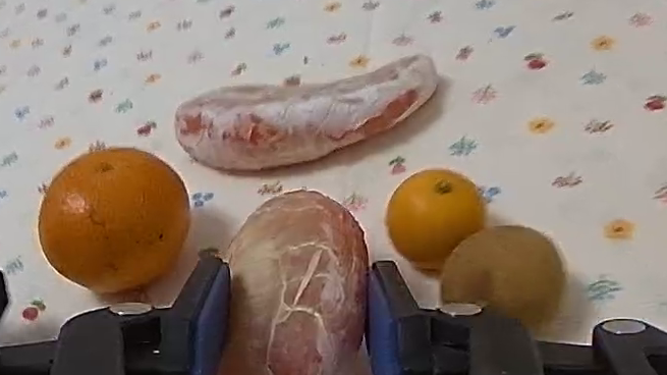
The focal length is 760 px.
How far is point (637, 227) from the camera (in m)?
0.178
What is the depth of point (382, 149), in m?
0.233
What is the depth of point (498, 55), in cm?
25.9
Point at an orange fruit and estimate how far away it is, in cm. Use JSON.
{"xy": [113, 222], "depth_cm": 18.9}
